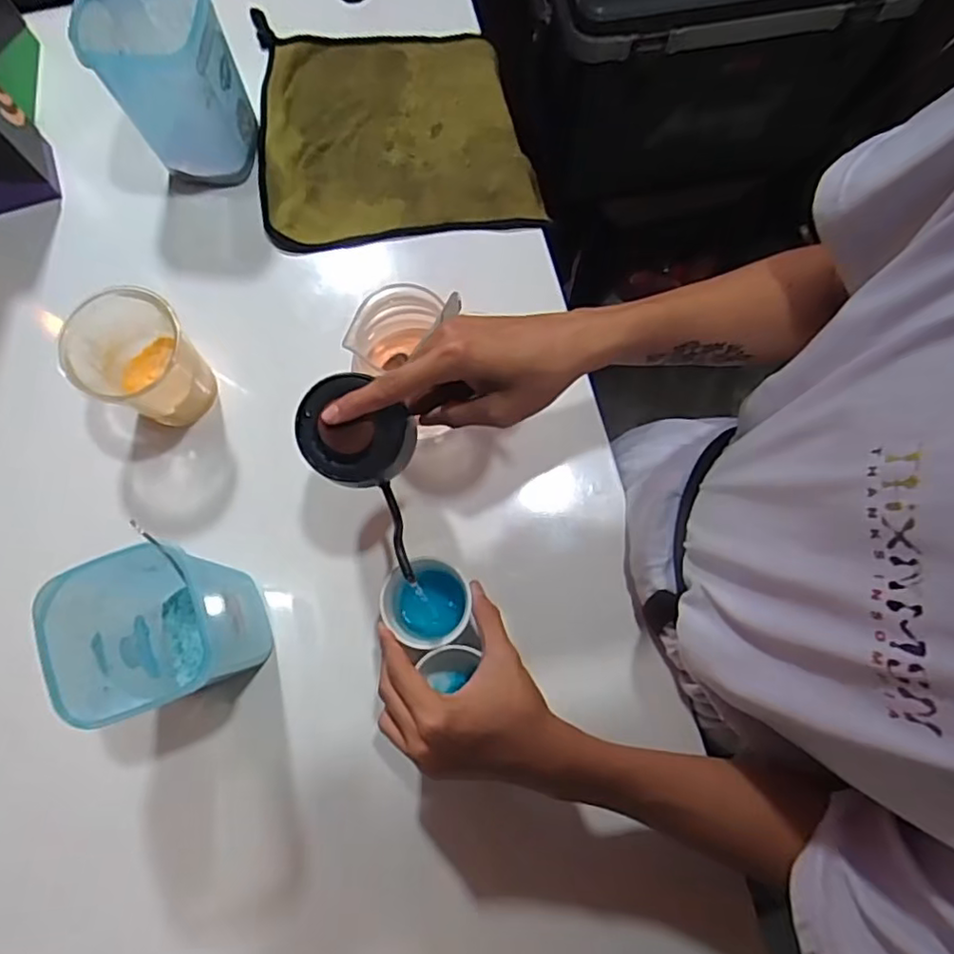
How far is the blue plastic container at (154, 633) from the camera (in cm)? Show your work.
Opposite edges: (40, 666), (258, 588)
Actual size: about 16.7 cm
Size in the image = sqrt((258 - 40)^2 + (666 - 588)^2) = 232 px
Focal length: about 630 px
Distance from the camera = focal length * actual size / size in the image = 630 * 16.7 / 232 = 45.3 cm
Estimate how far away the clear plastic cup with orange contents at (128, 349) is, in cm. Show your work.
Opposite edges: (59, 366), (209, 366)
Actual size: about 12.5 cm
Size in the image = 209 - 59 = 150 px
Distance from the camera = focal length * actual size / size in the image = 630 * 12.5 / 150 = 52.5 cm
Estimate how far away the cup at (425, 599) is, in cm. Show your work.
Opposite edges: (424, 558), (424, 651)
Actual size: about 7.1 cm
Size in the image = 651 - 558 = 93 px
Distance from the camera = focal length * actual size / size in the image = 630 * 7.1 / 93 = 48.1 cm
